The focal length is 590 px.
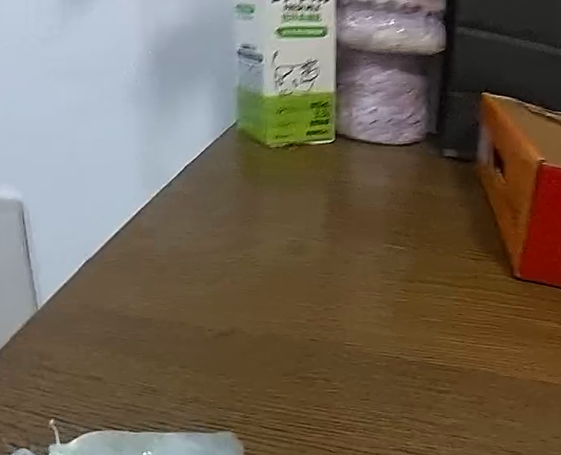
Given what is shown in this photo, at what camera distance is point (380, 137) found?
0.572 m

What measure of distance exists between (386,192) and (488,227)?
0.084m

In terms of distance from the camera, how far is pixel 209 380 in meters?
0.230

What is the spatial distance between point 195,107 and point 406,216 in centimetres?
39.1

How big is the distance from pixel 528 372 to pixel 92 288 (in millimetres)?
219

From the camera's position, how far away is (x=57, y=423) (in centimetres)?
19.8

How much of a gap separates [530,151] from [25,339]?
0.287 meters

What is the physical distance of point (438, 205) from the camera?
0.431 meters

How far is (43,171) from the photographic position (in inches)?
31.30

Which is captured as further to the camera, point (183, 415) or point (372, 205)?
point (372, 205)

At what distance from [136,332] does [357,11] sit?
0.388 m

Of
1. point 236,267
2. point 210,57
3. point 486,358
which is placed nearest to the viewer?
point 486,358

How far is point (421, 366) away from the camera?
0.248m

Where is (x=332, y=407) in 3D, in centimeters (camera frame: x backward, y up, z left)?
(-22.0, -6.8, -2.1)

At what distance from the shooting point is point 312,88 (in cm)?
53.5

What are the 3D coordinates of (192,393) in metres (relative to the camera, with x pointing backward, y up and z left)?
(-0.222, -0.065, 0.034)

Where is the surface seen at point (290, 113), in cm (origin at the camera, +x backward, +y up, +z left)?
(-53.5, 10.4, -1.1)

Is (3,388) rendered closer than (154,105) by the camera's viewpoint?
Yes

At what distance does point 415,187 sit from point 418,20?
0.567 ft

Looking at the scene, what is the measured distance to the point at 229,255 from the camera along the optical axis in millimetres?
334

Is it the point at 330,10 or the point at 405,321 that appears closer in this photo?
the point at 405,321

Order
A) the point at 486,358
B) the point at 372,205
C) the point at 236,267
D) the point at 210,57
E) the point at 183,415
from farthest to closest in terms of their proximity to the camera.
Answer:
the point at 210,57 → the point at 372,205 → the point at 236,267 → the point at 486,358 → the point at 183,415

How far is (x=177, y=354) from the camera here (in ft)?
0.801
